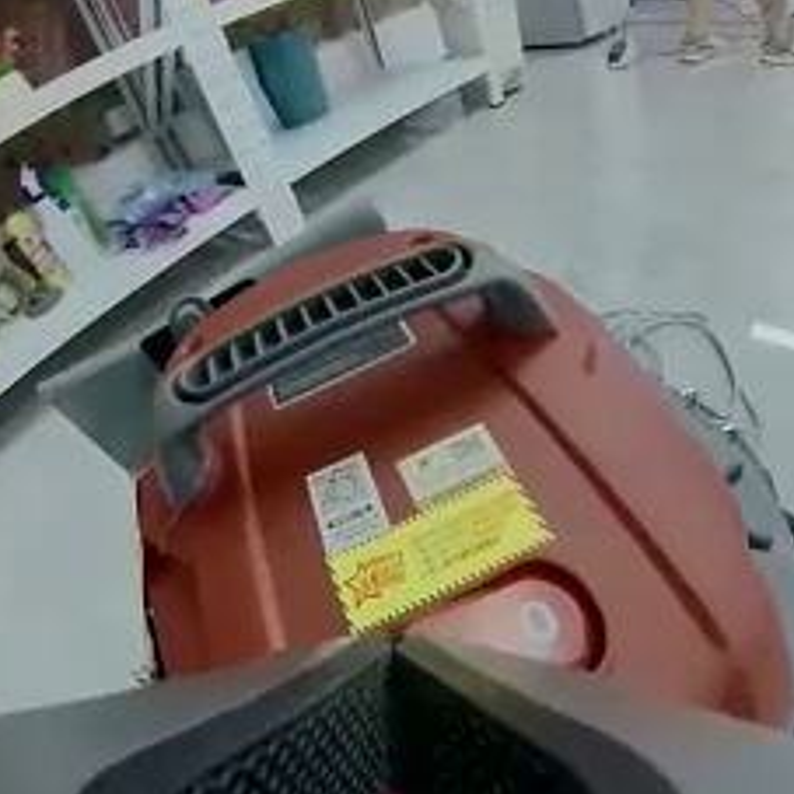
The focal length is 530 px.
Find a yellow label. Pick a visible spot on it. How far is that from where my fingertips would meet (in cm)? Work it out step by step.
Where the fingertips would meet: at (368, 650), depth ≈ 10.7 cm
Yellow label: at (487, 522), depth ≈ 13.1 cm
Forward = object depth - fingertip depth = 13.1 - 10.7 = 2.4 cm
Right of the fingertips ≈ 2.9 cm
Down from the fingertips ≈ -2.2 cm
Distance = √(forward² + right² + down²) = √(2.4² + 2.9² + (-2.2)²) = 4.4 cm
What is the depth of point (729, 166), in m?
0.938
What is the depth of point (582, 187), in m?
1.020
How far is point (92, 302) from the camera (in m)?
0.957
